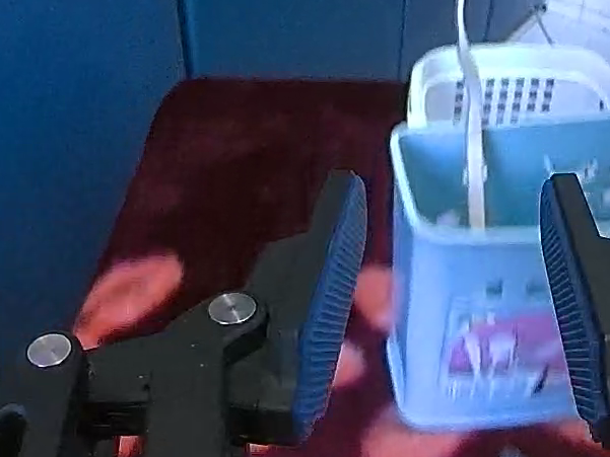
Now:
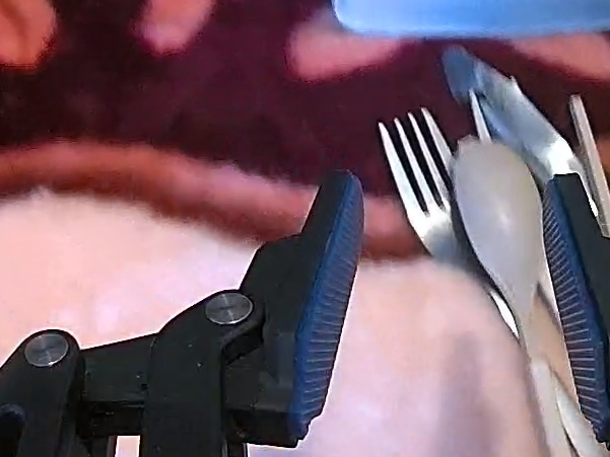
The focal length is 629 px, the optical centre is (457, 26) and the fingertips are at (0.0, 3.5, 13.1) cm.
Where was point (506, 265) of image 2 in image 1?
out of view
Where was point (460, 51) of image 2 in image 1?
[514, 452]
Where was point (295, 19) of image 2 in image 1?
[364, 420]
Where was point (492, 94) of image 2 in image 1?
out of view
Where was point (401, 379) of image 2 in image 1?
out of view
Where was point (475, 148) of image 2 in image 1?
out of view
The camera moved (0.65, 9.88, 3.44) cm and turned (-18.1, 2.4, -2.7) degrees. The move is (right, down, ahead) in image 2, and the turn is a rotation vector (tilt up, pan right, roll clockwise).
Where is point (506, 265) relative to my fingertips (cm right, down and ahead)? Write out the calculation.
In image 1: out of view, so can't triangulate
Depth ≈ 18.7 cm
Right of the camera ≈ 1.5 cm
Down from the camera ≈ 7.5 cm
From the fingertips = (right, down, depth) - fingertips = (1.5, 7.5, 18.7) - (0.0, 3.5, 13.1) = (1.5, 4.0, 5.6) cm
Would the fingertips close on that exact spot? no
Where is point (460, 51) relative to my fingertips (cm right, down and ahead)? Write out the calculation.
In image 1: (514, 452)
Lens distortion: too large to triangulate
Depth ≈ 24.0 cm
Right of the camera = (x - centre x) * depth / focal length = (460 - 457) * 24.0 / 629 = 0.1 cm
Down from the camera = (y - centre y) * depth / focal length = (51 - 26) * 24.0 / 629 = 1.0 cm
From the fingertips = (right, down, depth) - fingertips = (0.1, 1.0, 24.0) - (0.0, 3.5, 13.1) = (0.1, -2.5, 10.9) cm
Would the fingertips close on that exact spot? no
